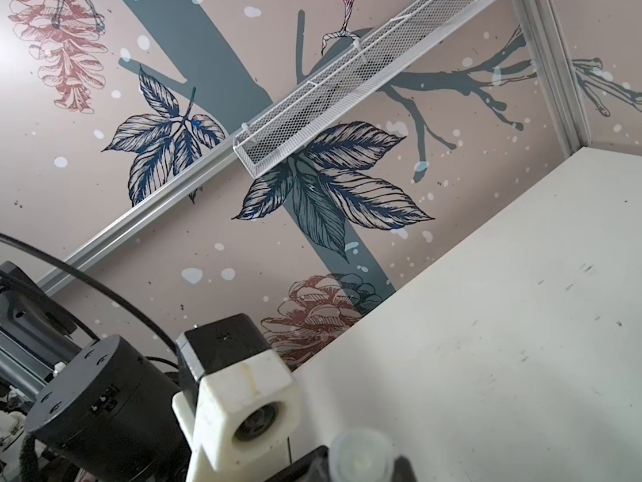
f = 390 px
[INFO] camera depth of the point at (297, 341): 794 millimetres
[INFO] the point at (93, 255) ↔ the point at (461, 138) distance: 662 millimetres
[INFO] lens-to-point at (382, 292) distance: 791 millimetres
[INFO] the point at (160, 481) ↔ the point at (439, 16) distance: 646 millimetres
